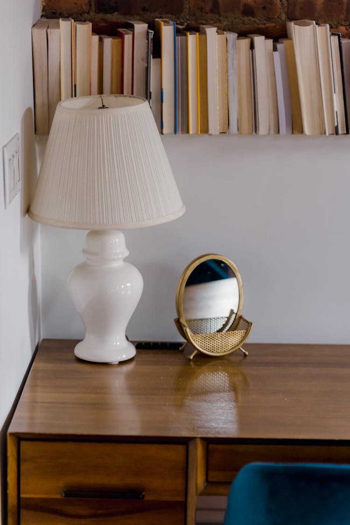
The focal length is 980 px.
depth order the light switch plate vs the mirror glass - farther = mirror glass
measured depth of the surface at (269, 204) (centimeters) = 206
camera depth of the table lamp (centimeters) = 178
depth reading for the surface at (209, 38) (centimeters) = 192
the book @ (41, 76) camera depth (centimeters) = 192
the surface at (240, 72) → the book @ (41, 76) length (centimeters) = 39
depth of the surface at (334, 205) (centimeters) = 207
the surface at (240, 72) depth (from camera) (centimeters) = 195
